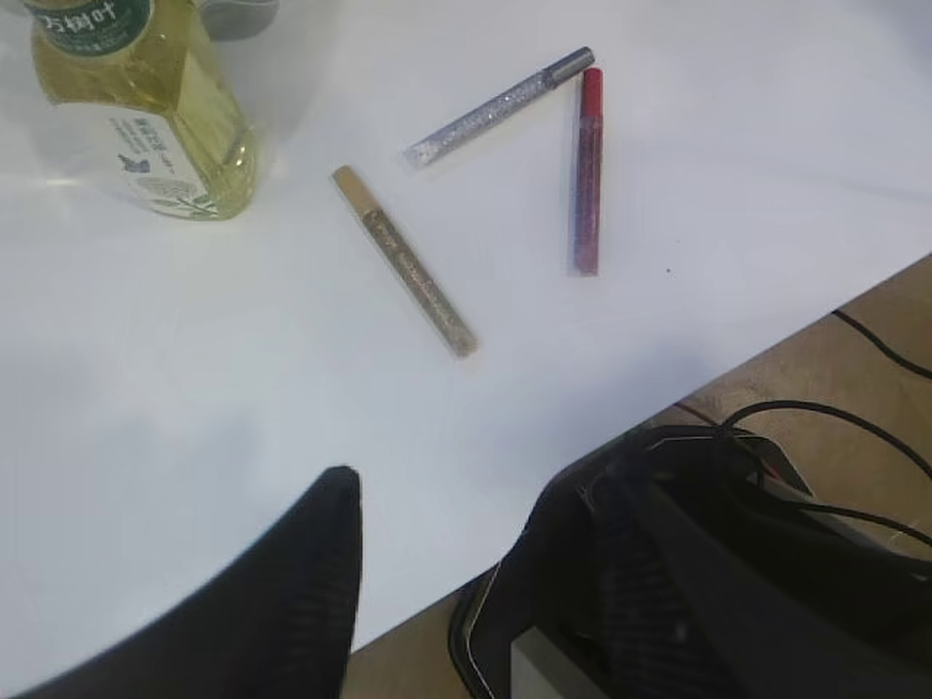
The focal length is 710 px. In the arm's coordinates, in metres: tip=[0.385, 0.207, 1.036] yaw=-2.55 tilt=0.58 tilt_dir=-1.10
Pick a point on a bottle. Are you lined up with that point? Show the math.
Bottle: at (144, 102)
Where the gripper would land: (433, 485)
Error right in the picture ~ -0.121 m
Error up in the picture ~ 0.150 m
Picture right, in the arm's axes = (cos(yaw), sin(yaw)) = (cos(-2.55), sin(-2.55)) = (-0.830, -0.558)
Picture up, in the arm's axes = (-sin(yaw), cos(yaw)) = (0.558, -0.830)
Move = error right * picture right + error up * picture up = -0.121 * (-0.830, -0.558) + 0.150 * (0.558, -0.830) = (0.184, -0.057) m
Target = tip + move = (0.385, 0.207) + (0.184, -0.057) = (0.569, 0.150) m
Length of the move = sqrt(0.184**2 + (-0.057)**2) = 0.193 m
Lined up (within 0.02 m)? 0.193 >= 0.02, so no
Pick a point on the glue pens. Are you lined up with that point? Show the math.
Glue pens: at (404, 262)
Where the gripper would land: (433, 485)
Error right in the picture ~ -0.019 m
Error up in the picture ~ 0.122 m
Picture right, in the arm's axes = (cos(yaw), sin(yaw)) = (cos(-2.55), sin(-2.55)) = (-0.830, -0.558)
Picture up, in the arm's axes = (-sin(yaw), cos(yaw)) = (0.558, -0.830)
Move = error right * picture right + error up * picture up = -0.019 * (-0.830, -0.558) + 0.122 * (0.558, -0.830) = (0.084, -0.091) m
Target = tip + move = (0.385, 0.207) + (0.084, -0.091) = (0.469, 0.116) m
Length of the move = sqrt(0.084**2 + (-0.091)**2) = 0.124 m
Lined up (within 0.02 m)? 0.124 >= 0.02, so no
